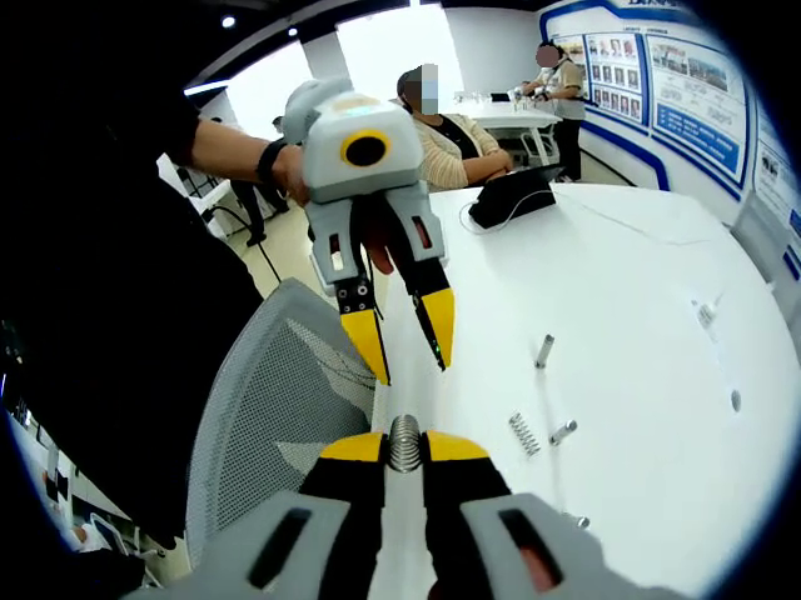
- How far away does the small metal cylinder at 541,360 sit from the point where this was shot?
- 289 millimeters
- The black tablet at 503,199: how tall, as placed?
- 97 millimeters
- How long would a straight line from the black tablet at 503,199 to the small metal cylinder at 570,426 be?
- 450 millimeters
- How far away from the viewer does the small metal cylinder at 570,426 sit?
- 193 millimeters
